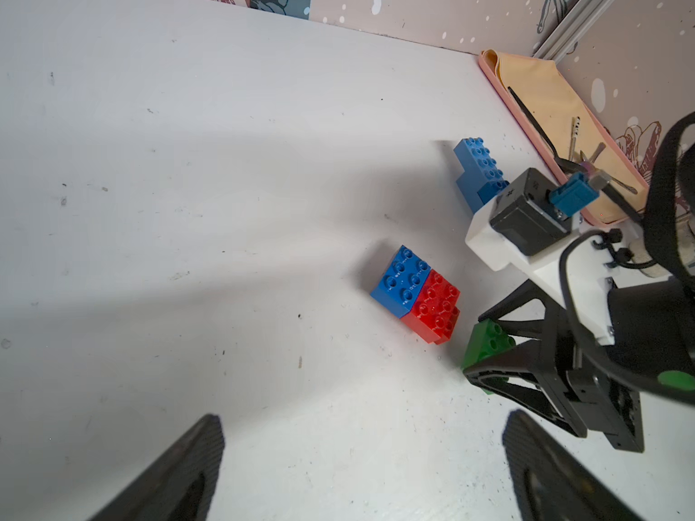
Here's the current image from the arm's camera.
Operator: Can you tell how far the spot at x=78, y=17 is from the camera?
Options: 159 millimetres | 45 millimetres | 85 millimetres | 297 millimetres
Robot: 297 millimetres
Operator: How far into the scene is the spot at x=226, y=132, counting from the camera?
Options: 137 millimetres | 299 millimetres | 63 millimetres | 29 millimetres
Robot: 299 millimetres
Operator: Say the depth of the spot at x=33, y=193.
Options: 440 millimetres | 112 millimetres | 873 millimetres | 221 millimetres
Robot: 221 millimetres
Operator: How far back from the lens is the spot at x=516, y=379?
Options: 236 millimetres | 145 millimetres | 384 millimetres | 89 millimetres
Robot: 236 millimetres
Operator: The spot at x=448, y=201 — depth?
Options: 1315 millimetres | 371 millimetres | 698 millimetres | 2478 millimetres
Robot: 371 millimetres
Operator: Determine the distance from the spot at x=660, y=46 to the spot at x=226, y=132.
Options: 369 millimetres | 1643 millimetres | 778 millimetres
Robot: 778 millimetres
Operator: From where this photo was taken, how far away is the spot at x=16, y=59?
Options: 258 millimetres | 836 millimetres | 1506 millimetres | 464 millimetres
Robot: 258 millimetres
